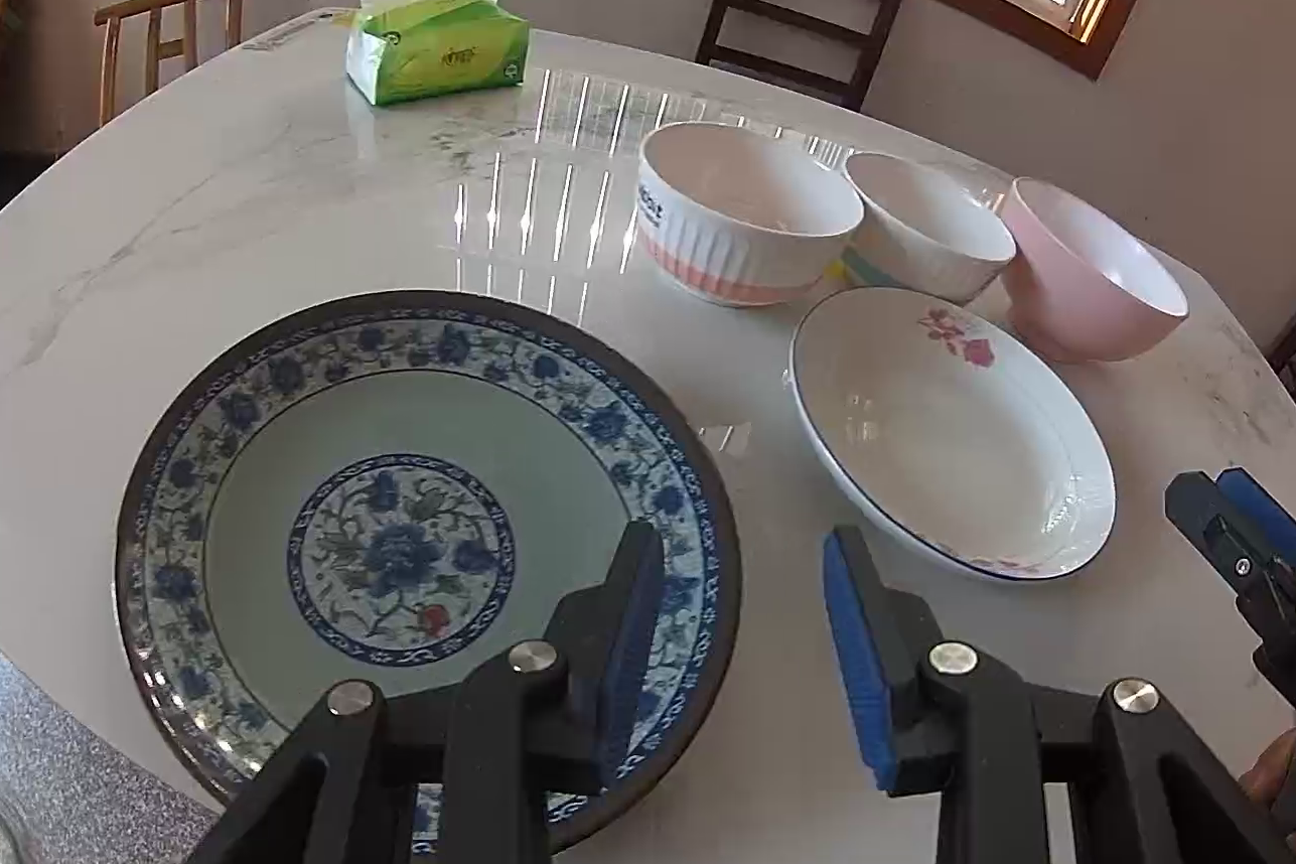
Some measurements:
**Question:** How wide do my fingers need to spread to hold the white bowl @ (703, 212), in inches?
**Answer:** ~3.8 inches

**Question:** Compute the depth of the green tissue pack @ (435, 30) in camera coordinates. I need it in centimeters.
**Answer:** ~37.1 centimeters

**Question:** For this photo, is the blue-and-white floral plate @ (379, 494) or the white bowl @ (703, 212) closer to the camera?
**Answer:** the blue-and-white floral plate

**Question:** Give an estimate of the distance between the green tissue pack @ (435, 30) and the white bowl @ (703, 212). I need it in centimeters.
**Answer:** ~30.9 centimeters

